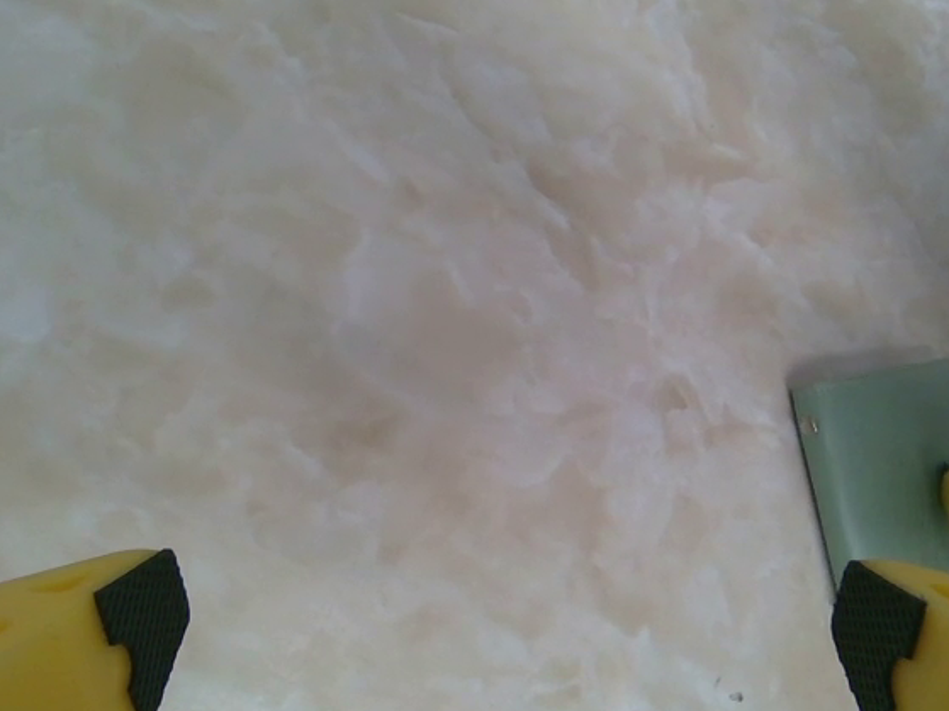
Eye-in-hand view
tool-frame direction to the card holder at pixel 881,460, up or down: Down.
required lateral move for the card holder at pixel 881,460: Right.
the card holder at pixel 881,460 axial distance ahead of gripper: 14.3 centimetres.
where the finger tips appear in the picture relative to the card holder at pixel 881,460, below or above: Below.
